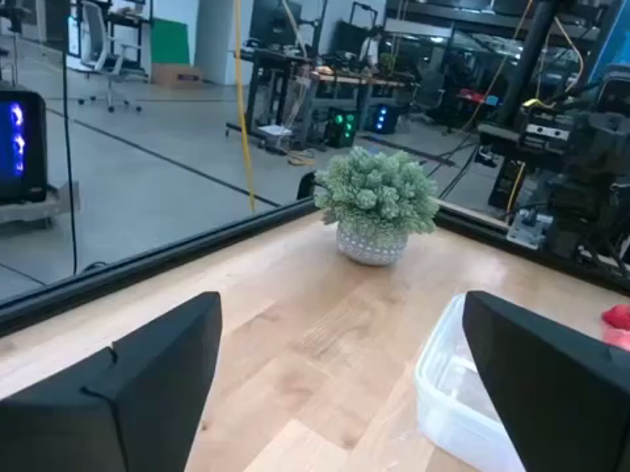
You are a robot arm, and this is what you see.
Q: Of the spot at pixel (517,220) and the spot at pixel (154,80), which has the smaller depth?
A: the spot at pixel (517,220)
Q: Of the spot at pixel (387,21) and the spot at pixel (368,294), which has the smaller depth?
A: the spot at pixel (368,294)
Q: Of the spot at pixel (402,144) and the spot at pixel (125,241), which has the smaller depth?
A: the spot at pixel (125,241)
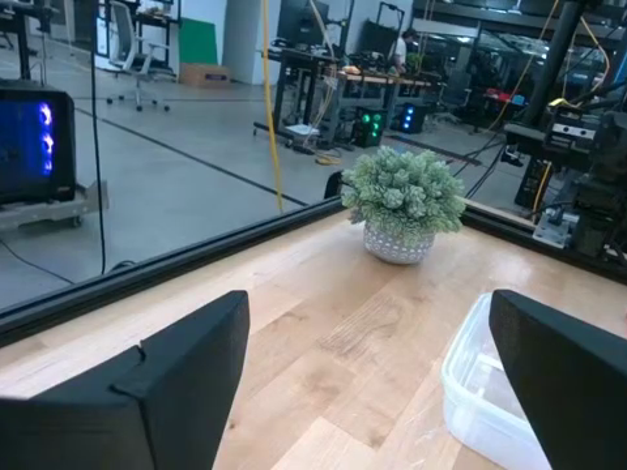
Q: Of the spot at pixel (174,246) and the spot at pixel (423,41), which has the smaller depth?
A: the spot at pixel (174,246)
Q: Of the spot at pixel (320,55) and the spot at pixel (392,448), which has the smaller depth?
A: the spot at pixel (392,448)
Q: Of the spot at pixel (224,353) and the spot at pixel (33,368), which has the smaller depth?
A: the spot at pixel (224,353)
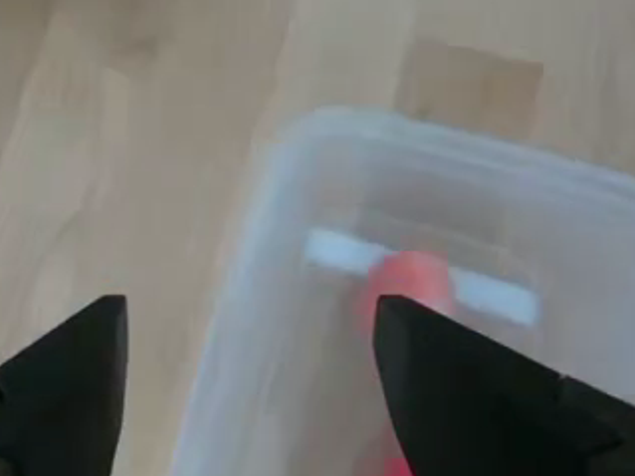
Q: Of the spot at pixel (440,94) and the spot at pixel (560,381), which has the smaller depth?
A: the spot at pixel (560,381)
